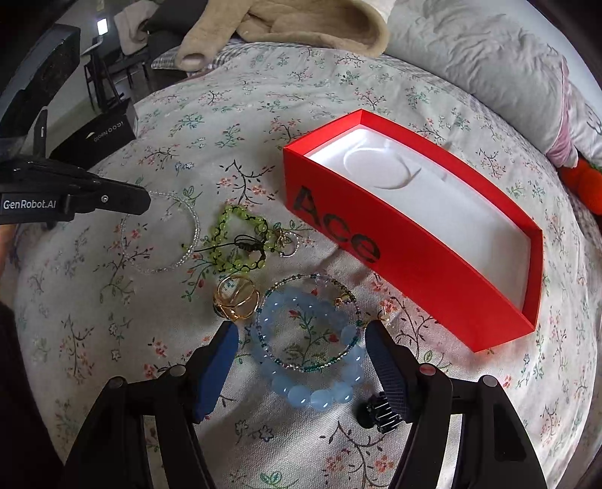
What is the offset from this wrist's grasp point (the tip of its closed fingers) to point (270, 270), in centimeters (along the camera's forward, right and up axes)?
(2.0, -2.2, 3.3)

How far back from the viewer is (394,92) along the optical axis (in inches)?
11.14

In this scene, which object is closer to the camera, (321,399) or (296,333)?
(321,399)

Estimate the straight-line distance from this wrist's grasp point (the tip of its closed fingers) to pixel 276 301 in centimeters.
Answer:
2.5

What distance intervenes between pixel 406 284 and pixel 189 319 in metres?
0.135

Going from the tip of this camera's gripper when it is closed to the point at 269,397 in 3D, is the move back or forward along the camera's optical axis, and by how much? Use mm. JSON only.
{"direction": "back", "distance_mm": 18}

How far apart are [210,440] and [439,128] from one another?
1.427 feet

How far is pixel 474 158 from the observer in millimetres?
246

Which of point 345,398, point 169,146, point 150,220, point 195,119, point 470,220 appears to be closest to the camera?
point 345,398

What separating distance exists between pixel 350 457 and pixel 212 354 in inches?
3.62

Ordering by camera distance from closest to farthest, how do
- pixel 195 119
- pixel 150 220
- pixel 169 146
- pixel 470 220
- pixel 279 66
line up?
1. pixel 470 220
2. pixel 150 220
3. pixel 169 146
4. pixel 195 119
5. pixel 279 66

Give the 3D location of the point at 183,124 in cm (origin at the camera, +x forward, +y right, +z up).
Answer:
(22.4, -14.8, 17.6)

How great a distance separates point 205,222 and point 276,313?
0.088 m

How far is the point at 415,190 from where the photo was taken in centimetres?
14.0

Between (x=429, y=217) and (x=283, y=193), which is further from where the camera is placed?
(x=283, y=193)

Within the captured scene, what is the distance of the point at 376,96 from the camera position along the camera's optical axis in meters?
0.295

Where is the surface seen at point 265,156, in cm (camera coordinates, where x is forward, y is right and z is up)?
(19.4, -3.4, 9.9)

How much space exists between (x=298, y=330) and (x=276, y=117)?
23.3cm

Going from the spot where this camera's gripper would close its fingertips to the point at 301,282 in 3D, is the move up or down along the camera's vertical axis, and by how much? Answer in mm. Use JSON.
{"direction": "up", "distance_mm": 25}

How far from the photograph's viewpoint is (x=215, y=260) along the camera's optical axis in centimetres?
15.0

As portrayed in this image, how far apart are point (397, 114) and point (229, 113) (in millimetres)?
246

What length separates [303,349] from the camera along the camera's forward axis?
12.7cm

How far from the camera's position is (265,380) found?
0.383ft

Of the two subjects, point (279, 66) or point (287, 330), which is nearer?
point (287, 330)

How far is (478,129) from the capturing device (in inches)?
9.50

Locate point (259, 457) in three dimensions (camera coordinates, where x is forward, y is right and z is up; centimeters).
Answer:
(8.7, -2.2, -9.9)

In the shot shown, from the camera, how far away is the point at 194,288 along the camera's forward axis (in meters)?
0.139
